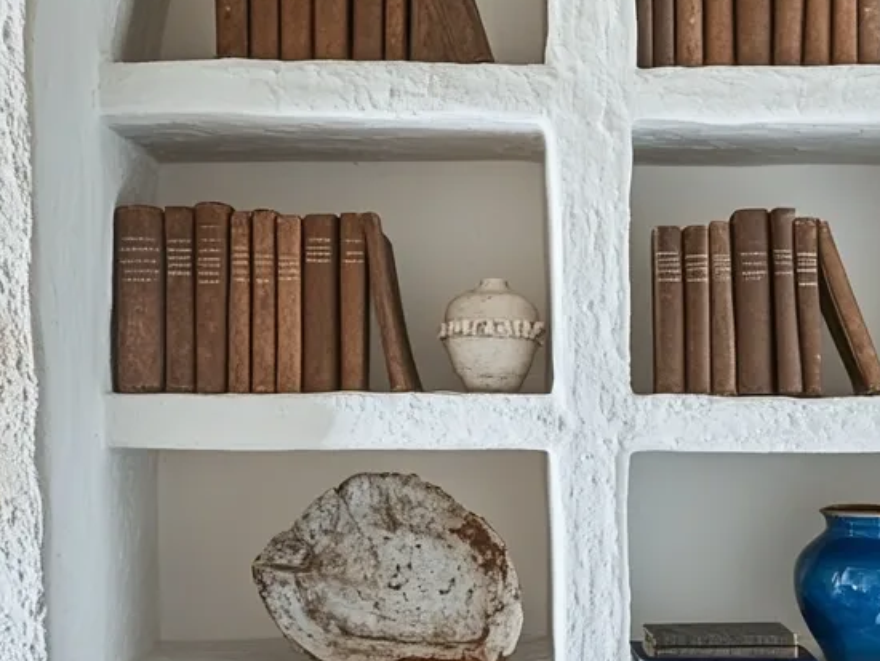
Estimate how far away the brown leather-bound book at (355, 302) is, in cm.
233.6
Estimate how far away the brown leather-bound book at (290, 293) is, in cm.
231.4
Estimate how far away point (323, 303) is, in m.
2.336
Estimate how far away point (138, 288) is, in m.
2.312
